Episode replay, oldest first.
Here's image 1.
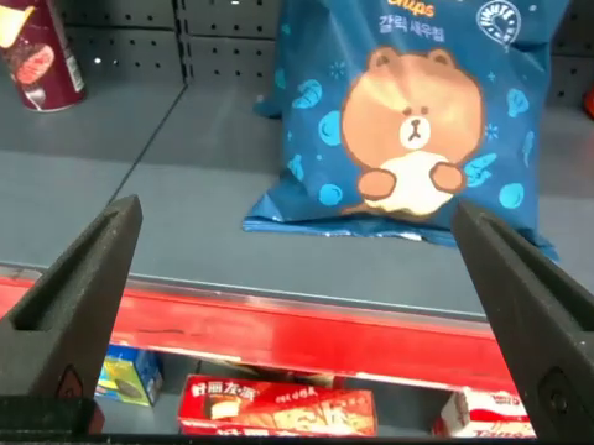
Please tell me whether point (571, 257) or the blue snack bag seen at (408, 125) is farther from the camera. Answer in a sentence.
Seen from the camera, of point (571, 257) and the blue snack bag seen at (408, 125) the further one is point (571, 257).
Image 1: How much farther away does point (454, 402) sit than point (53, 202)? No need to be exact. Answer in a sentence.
The camera's distance to point (454, 402) is greater than its distance to point (53, 202) by 0.24 meters.
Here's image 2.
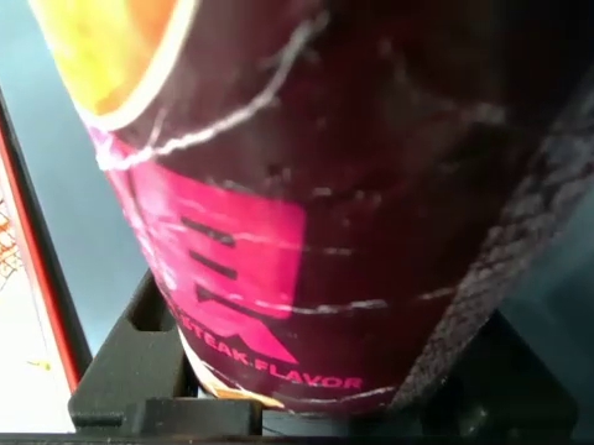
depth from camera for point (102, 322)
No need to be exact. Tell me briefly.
Measured from the camera, point (102, 322) is 0.19 meters away.
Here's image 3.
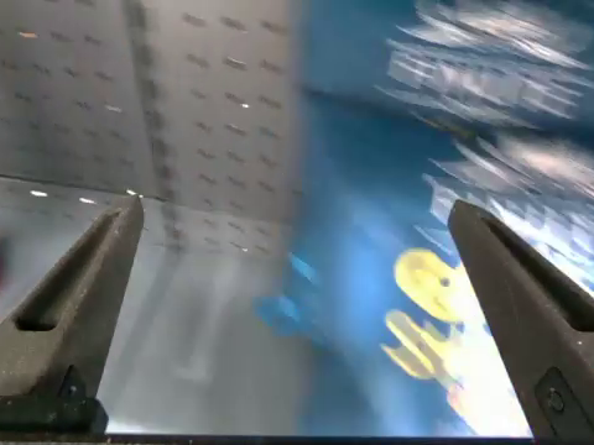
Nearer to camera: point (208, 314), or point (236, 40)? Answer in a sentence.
Weighing point (208, 314) against point (236, 40) for camera distance, the nearer is point (236, 40).
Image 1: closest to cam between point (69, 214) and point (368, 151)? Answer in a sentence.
The nearer to the camera, of point (69, 214) and point (368, 151), is point (368, 151).
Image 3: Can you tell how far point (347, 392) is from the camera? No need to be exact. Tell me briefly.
From the lens, point (347, 392) is about 0.19 meters away.
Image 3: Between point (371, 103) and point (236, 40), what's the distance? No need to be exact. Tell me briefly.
Between point (371, 103) and point (236, 40), the distance is 0.10 meters.
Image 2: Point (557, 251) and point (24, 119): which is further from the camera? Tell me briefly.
For point (557, 251) versus point (24, 119), the deeper object is point (24, 119).
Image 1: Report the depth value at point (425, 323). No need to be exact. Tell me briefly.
The z-distance from the camera to point (425, 323) is 0.25 meters.
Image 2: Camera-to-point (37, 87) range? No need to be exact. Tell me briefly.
The distance between the lens and point (37, 87) is 0.32 meters.
